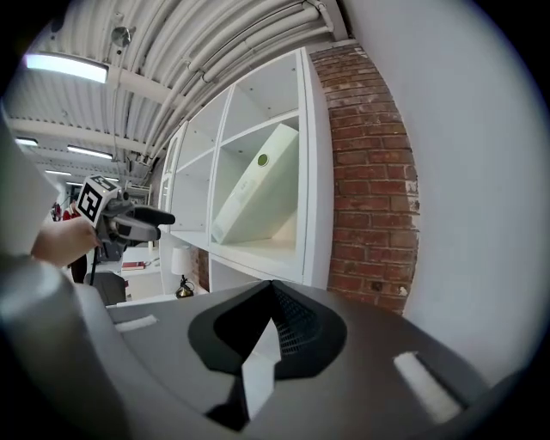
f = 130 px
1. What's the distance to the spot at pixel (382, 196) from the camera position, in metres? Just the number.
0.367
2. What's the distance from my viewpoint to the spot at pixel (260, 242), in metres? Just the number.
0.376
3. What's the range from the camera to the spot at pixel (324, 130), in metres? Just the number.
0.280
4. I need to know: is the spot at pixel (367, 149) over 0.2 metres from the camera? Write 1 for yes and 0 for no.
1
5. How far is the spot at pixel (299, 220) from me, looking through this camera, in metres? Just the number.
0.209
